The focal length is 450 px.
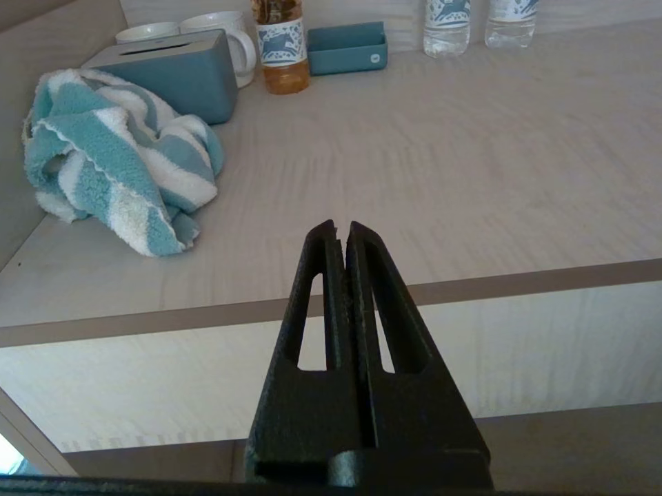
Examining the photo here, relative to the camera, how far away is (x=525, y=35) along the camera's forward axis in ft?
2.12

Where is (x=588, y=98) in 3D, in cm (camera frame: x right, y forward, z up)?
(27.5, 50.0, 16.1)

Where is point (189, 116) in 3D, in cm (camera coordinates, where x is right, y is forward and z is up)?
(-13.5, 42.3, 12.6)

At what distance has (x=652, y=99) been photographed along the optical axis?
1.588 feet

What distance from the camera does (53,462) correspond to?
37.7cm

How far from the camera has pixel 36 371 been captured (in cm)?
30.9

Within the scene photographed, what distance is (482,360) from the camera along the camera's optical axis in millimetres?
327

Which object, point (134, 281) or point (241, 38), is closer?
point (134, 281)

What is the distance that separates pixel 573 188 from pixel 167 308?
0.32 metres

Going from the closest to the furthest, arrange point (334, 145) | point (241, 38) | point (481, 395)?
point (481, 395), point (334, 145), point (241, 38)

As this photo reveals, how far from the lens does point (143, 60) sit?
482 millimetres

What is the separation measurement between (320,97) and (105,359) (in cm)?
41.7

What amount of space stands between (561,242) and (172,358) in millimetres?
280

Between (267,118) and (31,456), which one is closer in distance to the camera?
(31,456)

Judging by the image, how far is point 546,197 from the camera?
0.36 m

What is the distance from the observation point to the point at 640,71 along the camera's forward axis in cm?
54.9

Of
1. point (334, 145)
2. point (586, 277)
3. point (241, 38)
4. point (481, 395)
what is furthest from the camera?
point (241, 38)

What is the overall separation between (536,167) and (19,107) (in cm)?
46.1

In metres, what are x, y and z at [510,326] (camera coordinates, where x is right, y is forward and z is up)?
(0.120, 0.308, -0.053)

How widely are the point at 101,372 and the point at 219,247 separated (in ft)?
0.41

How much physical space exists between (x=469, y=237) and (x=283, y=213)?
0.15m

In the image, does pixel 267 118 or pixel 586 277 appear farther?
pixel 267 118

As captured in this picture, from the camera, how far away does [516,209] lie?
350 millimetres
